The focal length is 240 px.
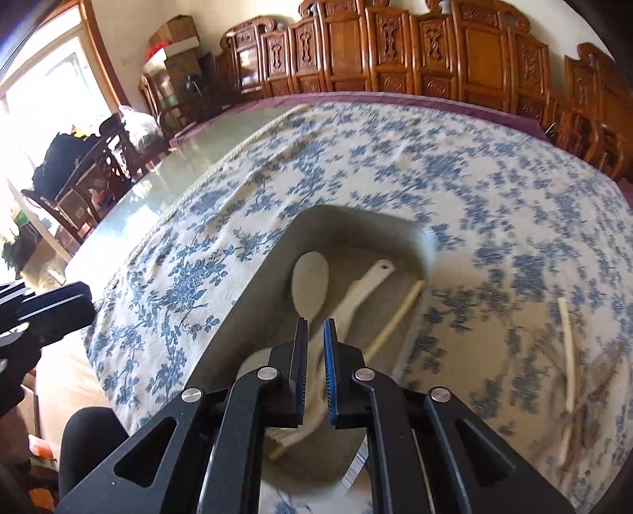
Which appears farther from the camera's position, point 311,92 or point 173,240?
point 311,92

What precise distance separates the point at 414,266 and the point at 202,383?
0.200m

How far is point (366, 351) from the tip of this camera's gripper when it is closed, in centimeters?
7.1

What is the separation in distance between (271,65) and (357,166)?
1418 mm

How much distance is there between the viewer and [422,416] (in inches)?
2.48

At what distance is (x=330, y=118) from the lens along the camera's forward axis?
491 mm

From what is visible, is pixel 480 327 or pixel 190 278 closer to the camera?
pixel 480 327

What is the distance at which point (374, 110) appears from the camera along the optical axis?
0.495 m

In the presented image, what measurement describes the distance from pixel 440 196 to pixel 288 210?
0.198 m

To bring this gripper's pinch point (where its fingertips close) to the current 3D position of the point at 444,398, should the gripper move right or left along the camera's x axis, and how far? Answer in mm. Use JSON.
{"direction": "right", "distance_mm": 41}

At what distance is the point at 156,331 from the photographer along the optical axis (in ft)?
0.770

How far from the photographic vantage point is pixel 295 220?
0.688 ft

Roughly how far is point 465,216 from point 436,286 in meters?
0.110

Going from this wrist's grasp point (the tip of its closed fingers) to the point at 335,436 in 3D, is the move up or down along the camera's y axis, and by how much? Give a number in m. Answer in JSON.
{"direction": "down", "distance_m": 0.088}

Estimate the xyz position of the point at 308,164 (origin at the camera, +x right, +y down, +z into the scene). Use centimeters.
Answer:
(-1.0, -16.3, 36.6)

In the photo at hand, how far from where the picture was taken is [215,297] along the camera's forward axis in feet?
0.814

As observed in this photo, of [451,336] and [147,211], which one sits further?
[147,211]

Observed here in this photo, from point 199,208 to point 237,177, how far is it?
0.090 metres

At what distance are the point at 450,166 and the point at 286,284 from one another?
0.983ft

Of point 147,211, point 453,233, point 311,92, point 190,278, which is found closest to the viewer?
point 453,233

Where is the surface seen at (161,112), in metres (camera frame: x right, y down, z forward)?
(-1.030, -1.031, 1.145)

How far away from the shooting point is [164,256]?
1.032ft

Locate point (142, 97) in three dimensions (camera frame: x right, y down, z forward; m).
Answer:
(-1.384, -1.359, 1.211)

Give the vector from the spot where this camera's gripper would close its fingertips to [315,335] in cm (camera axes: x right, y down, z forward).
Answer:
(-0.1, 1.9, 6.3)

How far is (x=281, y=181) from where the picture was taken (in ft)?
1.175

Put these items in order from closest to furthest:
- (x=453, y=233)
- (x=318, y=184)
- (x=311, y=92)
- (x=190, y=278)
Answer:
(x=453, y=233) < (x=190, y=278) < (x=318, y=184) < (x=311, y=92)

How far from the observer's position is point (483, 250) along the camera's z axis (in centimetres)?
21.2
